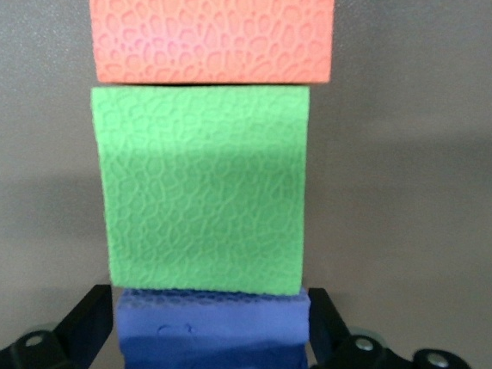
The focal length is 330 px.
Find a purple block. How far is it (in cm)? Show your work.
Pixel: (211, 334)
Endpoints: (118, 335), (308, 335)
Size in pixels = 308 - 118 = 190 px
True size ≈ 6.2 cm
Depth = focal length · true size / size in pixels = 330 · 6.2 / 190 = 10.8 cm
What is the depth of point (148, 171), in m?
0.094
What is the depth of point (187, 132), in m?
0.092
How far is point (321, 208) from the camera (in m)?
0.152
